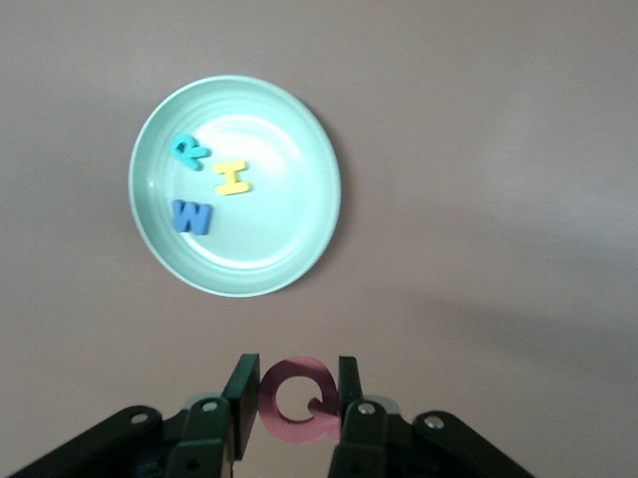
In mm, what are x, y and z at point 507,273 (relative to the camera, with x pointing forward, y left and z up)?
(352, -170, -28)

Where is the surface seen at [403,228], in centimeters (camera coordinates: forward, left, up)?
(35.9, -7.5, 1.4)

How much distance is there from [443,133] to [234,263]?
0.753 feet

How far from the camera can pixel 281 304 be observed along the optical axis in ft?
1.28

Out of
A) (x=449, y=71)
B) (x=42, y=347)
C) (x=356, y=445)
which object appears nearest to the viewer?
(x=356, y=445)

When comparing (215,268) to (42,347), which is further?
(42,347)

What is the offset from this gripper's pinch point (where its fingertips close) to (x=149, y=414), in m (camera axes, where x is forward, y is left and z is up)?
(-0.049, 0.042, 0.011)

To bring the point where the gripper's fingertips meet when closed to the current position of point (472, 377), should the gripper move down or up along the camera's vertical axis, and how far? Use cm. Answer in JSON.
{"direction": "down", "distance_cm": 7.0}

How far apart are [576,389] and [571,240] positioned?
0.476 ft

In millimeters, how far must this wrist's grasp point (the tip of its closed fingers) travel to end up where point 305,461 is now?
312

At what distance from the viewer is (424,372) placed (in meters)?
0.38

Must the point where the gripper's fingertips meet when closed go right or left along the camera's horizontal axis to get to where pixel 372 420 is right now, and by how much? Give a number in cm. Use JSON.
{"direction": "right", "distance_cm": 2.5}

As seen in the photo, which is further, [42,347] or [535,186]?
[42,347]

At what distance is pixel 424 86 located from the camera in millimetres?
334

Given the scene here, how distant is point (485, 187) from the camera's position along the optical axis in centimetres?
34.2

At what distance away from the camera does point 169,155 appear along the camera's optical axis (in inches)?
14.57

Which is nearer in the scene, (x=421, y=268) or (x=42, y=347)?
(x=421, y=268)

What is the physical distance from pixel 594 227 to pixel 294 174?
0.883 ft

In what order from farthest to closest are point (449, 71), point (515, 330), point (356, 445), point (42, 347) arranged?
point (42, 347)
point (515, 330)
point (449, 71)
point (356, 445)

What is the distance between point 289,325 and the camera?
394mm

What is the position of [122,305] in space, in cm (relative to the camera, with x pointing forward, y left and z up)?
(41.8, 21.8, -6.8)

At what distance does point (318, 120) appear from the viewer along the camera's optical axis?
0.35 m

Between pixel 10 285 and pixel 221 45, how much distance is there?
0.36m

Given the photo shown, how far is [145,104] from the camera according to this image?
1.227ft

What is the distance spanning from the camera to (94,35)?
1.210ft

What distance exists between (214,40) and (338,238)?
216mm

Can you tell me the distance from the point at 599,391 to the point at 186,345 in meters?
0.41
